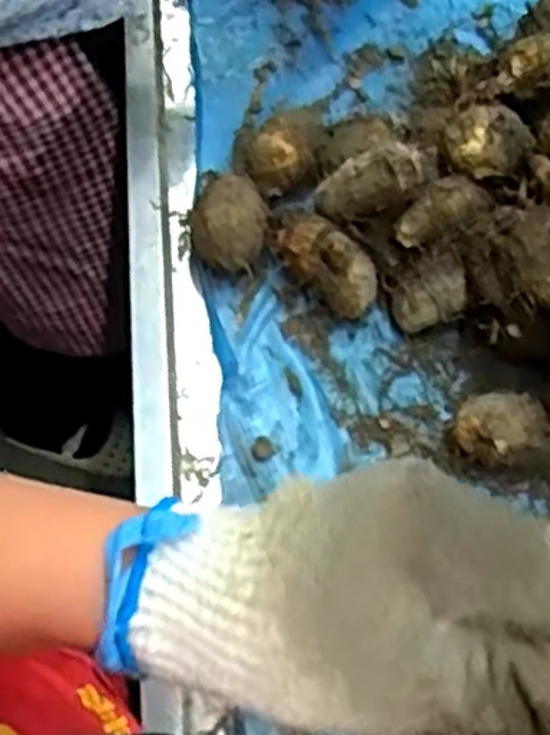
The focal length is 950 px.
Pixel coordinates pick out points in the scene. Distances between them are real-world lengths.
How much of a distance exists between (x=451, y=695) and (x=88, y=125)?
1.650ft

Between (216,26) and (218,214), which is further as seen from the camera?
(216,26)

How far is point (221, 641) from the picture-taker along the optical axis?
264 mm

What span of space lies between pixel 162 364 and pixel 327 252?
10.9cm

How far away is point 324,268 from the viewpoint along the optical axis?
526 mm

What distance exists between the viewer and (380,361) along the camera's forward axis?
54.3cm

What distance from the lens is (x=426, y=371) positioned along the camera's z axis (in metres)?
0.54

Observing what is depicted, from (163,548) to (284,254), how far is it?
28.2 centimetres

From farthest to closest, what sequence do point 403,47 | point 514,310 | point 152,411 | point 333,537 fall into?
point 403,47 → point 152,411 → point 514,310 → point 333,537

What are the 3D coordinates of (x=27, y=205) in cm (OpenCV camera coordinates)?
(-18.7, -12.3, 70.1)

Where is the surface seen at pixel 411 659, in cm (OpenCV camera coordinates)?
(3.5, 7.5, 25.5)

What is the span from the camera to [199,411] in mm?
538

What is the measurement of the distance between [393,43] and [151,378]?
0.29 meters

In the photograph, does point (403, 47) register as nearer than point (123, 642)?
No

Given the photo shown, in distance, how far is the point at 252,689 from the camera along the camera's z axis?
26.3cm

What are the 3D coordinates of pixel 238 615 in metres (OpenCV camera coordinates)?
(-0.010, 0.067, 0.263)

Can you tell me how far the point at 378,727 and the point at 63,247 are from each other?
22.57 inches

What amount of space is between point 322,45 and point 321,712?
47.4cm

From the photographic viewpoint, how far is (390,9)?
0.64 metres

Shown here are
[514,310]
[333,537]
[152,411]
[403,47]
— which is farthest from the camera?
[403,47]

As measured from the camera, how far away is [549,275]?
1.432ft

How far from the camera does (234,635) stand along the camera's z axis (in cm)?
26.3

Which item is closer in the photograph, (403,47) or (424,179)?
(424,179)
